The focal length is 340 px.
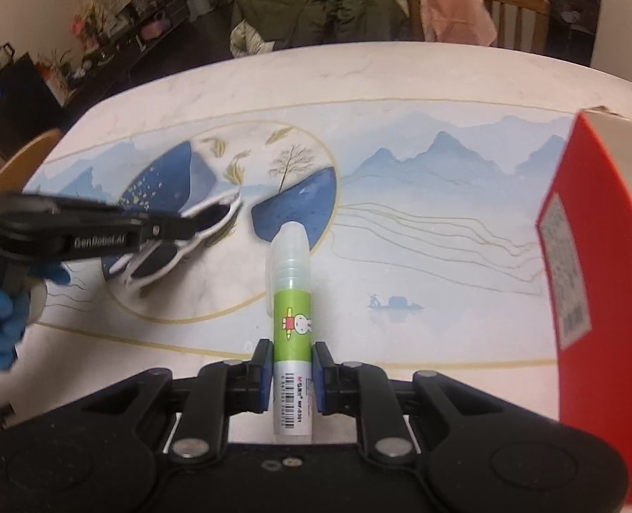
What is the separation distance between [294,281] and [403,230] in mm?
130

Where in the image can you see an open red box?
[602, 304]

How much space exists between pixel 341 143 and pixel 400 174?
0.231ft

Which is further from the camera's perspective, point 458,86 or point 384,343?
point 458,86

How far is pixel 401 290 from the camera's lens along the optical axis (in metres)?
0.226

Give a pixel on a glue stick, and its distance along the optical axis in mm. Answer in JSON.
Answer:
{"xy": [293, 318], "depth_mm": 142}

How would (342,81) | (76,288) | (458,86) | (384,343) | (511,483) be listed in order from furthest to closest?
(342,81)
(458,86)
(76,288)
(384,343)
(511,483)

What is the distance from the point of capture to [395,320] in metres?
0.215

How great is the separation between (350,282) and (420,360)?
2.85 inches

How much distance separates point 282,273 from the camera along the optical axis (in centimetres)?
15.3

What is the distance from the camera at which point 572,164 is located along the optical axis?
0.165 m

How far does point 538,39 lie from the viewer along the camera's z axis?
0.728 metres

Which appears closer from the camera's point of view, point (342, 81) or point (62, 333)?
point (62, 333)

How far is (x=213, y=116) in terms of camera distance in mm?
399

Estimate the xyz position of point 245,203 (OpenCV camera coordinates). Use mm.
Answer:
(-62, -47, 297)

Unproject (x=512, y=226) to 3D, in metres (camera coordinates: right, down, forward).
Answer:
(0.154, -0.025, 0.239)

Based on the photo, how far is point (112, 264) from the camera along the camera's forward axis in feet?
0.937

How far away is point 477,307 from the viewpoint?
0.209 metres
